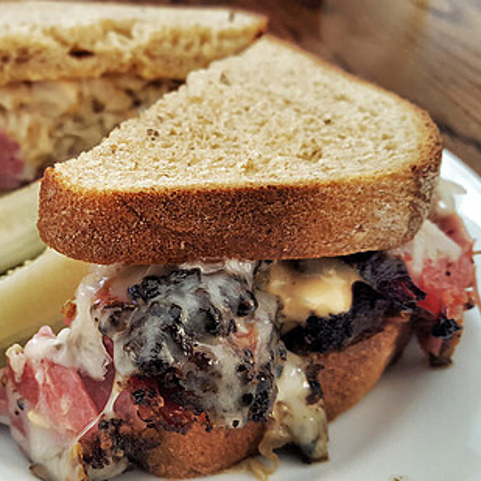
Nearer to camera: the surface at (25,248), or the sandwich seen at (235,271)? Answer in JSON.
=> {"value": "sandwich seen at (235,271)"}
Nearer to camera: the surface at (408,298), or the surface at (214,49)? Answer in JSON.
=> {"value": "surface at (408,298)"}
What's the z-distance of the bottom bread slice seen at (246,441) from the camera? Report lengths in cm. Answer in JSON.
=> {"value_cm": 27.6}
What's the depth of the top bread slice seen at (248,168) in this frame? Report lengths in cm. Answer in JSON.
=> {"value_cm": 28.9}
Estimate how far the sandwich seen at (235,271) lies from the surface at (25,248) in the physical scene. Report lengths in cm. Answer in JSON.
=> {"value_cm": 7.2}
